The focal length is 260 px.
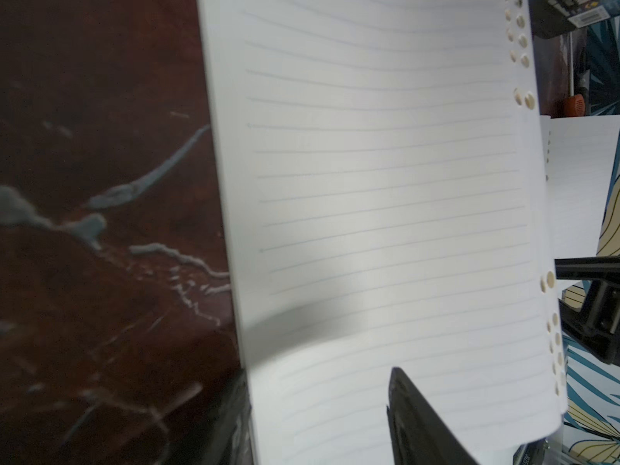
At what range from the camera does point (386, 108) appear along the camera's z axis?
4.42 inches

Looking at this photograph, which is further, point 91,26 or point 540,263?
point 540,263

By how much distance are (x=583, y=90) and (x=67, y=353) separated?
0.570m

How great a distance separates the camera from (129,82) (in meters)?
0.070

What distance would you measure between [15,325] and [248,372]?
6.4 cm

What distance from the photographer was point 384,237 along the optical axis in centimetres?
11.4

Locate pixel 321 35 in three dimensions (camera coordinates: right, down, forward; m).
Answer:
(0.004, -0.069, 0.097)

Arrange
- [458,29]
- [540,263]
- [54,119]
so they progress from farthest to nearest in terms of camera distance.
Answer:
[540,263] > [458,29] > [54,119]

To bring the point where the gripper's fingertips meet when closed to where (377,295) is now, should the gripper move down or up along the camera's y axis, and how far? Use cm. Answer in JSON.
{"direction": "up", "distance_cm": 2.4}

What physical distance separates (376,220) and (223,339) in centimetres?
7.4

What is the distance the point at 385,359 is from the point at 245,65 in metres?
0.125

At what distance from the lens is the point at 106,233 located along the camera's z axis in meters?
0.070

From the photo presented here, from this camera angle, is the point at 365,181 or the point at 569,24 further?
the point at 569,24

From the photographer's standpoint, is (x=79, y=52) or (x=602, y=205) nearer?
(x=79, y=52)

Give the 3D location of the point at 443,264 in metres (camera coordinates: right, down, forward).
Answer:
(0.065, 0.014, 0.124)

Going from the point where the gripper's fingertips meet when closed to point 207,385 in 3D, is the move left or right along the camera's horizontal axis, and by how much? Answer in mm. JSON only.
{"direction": "left", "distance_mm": 38}

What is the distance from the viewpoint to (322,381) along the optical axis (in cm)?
11.2

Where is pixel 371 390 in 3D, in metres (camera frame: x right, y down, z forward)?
(0.029, 0.069, 0.120)

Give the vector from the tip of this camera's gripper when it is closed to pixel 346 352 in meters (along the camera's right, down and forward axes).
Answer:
(0.013, -0.001, 0.019)

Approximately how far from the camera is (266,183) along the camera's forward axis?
93 mm

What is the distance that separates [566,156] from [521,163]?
0.830ft

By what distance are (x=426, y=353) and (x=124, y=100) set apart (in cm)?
14.7

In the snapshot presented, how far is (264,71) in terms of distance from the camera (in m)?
0.088

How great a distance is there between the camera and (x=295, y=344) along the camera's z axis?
10.5 centimetres

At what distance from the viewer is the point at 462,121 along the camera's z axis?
12.7 centimetres

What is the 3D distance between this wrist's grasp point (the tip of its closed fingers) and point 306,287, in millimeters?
31

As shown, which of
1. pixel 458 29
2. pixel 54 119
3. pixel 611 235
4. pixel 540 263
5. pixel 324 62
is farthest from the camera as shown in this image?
pixel 611 235
